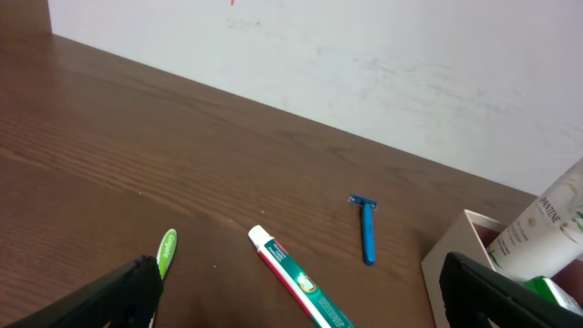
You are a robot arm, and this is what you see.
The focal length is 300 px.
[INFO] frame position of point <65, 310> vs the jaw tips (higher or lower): lower
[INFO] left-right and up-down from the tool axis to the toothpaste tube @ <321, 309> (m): right: 0.024; down: 0.150
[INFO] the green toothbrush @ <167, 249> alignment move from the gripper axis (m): left: 0.112; down: 0.110
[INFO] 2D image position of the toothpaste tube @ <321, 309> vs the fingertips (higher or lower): lower
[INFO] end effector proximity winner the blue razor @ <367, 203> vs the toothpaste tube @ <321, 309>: toothpaste tube
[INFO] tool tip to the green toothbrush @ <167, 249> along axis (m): 0.131
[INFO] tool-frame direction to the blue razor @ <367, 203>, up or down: down
